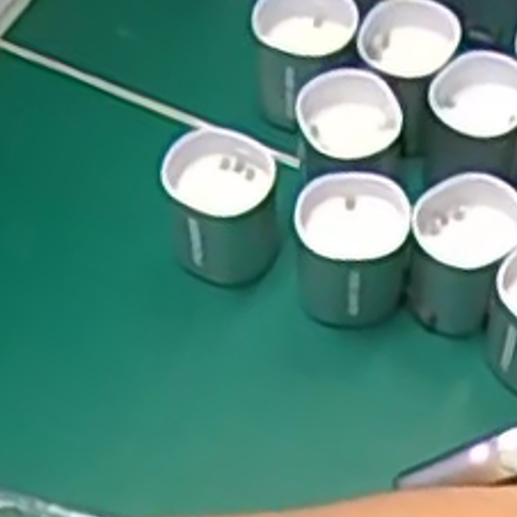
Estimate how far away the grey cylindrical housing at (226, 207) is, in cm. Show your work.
Edge pixels: (220, 128), (220, 288)
Actual size: about 4.6 cm
Apparent size = 288 - 128 = 160 px
Focal length: about 1350 px
Distance from the camera = focal length * actual size / apparent size = 1350 * 4.6 / 160 = 38.8 cm
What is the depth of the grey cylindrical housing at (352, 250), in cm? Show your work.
Edge pixels: (352, 171), (352, 330)
Actual size: about 4.4 cm
Apparent size = 330 - 171 = 159 px
Distance from the camera = focal length * actual size / apparent size = 1350 * 4.4 / 159 = 37.4 cm
